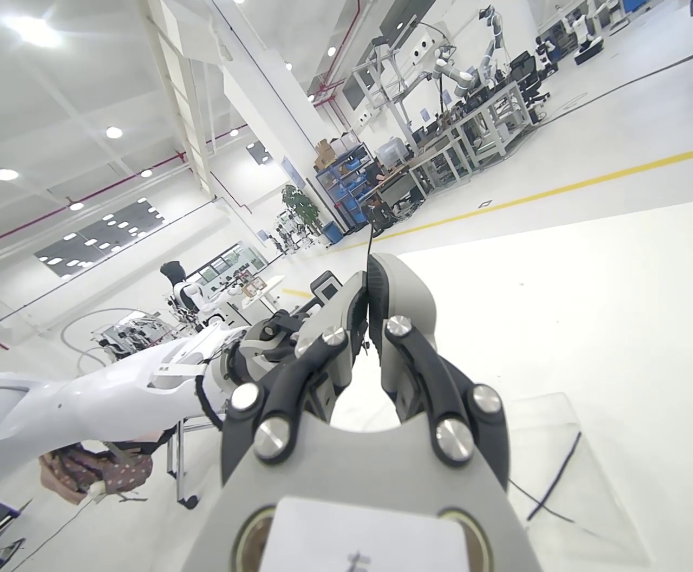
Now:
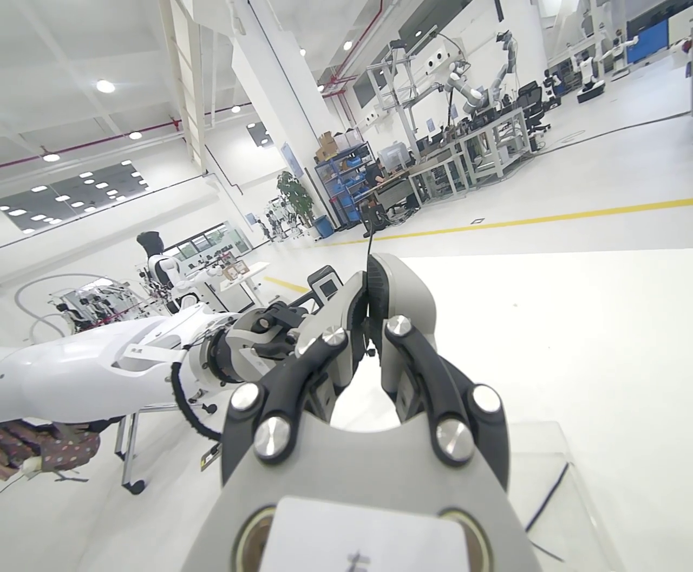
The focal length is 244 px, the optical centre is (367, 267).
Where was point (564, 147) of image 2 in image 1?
[567, 113]
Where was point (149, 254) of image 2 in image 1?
[173, 283]
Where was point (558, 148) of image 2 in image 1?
[561, 115]
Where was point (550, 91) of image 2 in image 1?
[544, 58]
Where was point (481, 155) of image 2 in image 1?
[480, 137]
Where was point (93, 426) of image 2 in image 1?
[145, 449]
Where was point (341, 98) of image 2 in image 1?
[333, 104]
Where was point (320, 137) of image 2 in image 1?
[316, 146]
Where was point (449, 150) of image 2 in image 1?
[446, 137]
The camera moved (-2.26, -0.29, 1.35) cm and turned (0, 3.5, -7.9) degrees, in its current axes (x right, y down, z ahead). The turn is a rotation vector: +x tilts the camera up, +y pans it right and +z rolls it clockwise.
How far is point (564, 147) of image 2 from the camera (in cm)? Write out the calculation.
In image 1: (567, 113)
Lens distortion: small
With the camera's turn undone = (567, 113) rotated by (0, -3.5, 7.9) degrees = (561, 147)
Disparity in x = 561 - 564 = -3 px, too small to triangulate
Depth by eye ≈ 335.5 cm
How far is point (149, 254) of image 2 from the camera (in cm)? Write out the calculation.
In image 1: (173, 283)
Lens distortion: small
With the camera's turn undone = (173, 283) rotated by (0, -3.5, 7.9) degrees = (147, 255)
Disparity in x = 147 - 149 = -2 px, too small to triangulate
Depth by eye ≈ 237.8 cm
